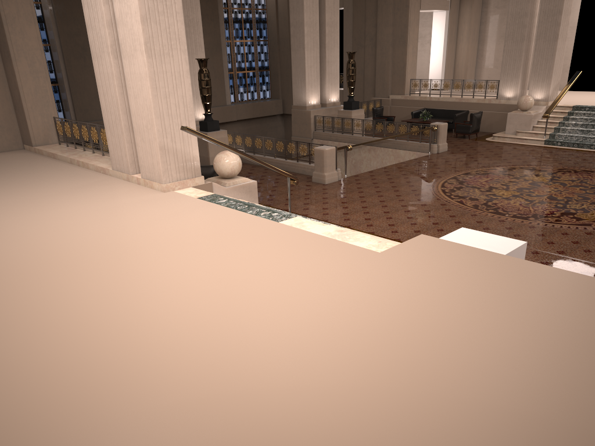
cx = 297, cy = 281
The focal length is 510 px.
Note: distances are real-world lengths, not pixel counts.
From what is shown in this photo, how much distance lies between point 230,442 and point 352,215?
7.43m

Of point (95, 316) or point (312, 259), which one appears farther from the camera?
point (312, 259)

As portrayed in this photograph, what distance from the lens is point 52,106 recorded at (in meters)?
11.7

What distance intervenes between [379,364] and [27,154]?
10970 mm

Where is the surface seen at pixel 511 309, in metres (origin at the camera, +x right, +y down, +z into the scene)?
(1.69, 0.22, 4.05)

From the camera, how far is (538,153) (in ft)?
47.5

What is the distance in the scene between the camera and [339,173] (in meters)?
12.3

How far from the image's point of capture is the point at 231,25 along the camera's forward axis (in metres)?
23.3

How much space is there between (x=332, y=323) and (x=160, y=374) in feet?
4.38

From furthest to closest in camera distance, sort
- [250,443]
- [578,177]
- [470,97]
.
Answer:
[470,97] > [578,177] > [250,443]

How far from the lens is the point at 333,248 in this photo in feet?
17.8

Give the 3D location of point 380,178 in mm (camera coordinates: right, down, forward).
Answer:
(2018, -2498, 12388)

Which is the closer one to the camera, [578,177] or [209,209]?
[209,209]

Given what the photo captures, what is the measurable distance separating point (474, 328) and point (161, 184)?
563cm

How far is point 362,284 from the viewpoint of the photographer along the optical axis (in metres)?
4.58

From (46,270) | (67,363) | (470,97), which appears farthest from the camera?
(470,97)

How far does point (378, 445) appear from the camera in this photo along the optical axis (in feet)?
8.95

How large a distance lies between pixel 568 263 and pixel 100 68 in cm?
773

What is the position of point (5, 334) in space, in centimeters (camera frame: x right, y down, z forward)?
(-226, 41, 396)

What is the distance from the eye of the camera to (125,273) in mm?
5010

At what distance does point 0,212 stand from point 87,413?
211 inches

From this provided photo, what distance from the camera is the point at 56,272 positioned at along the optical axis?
16.7 ft

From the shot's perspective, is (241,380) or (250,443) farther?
(241,380)
